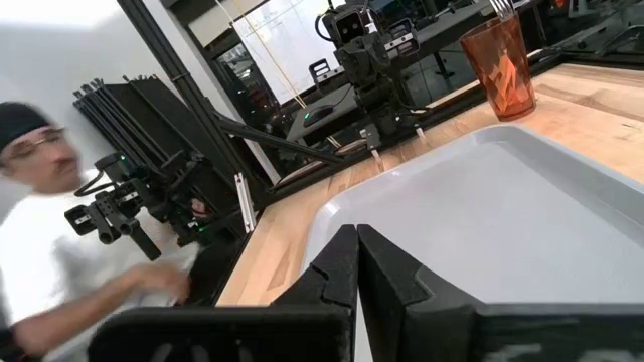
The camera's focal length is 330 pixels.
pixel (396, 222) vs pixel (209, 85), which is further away pixel (209, 85)
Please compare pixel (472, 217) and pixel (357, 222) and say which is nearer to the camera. pixel (472, 217)
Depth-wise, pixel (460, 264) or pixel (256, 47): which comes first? pixel (460, 264)
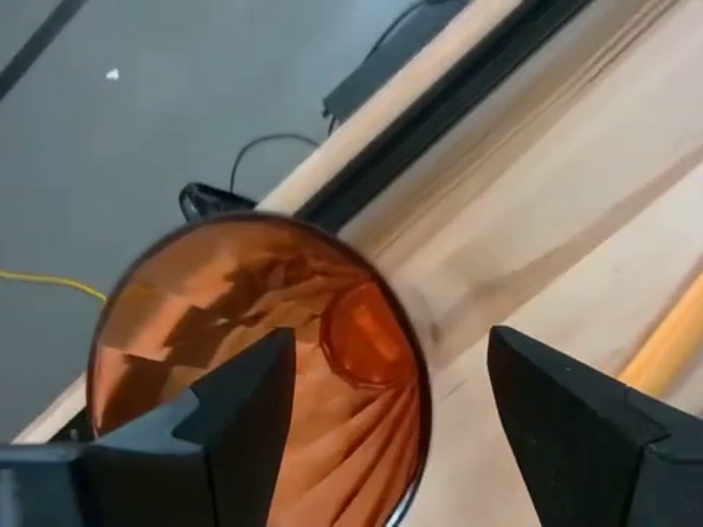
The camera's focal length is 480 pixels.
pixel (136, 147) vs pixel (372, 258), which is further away pixel (136, 147)
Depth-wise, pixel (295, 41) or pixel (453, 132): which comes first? pixel (453, 132)
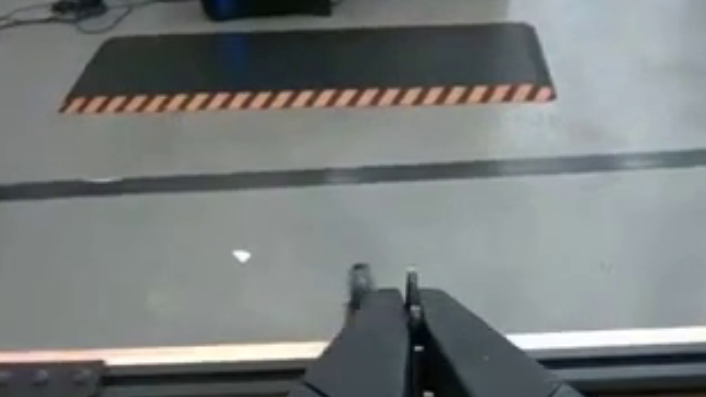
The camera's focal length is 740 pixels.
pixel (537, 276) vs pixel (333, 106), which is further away pixel (333, 106)
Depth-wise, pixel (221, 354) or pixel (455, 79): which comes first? pixel (221, 354)
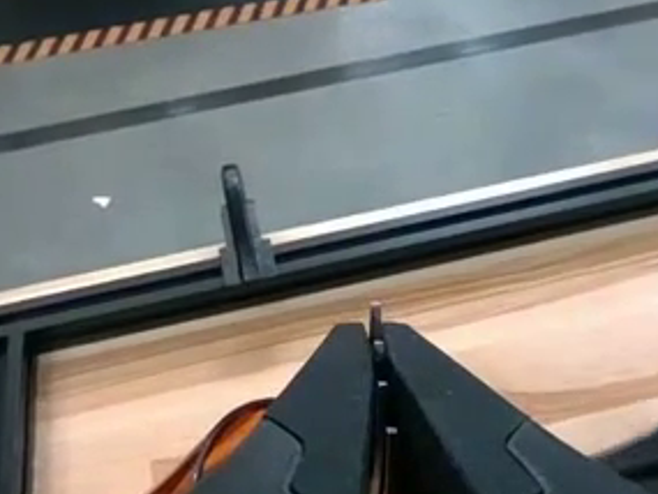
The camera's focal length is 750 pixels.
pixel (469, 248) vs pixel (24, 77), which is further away pixel (24, 77)
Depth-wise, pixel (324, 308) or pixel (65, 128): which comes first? pixel (324, 308)
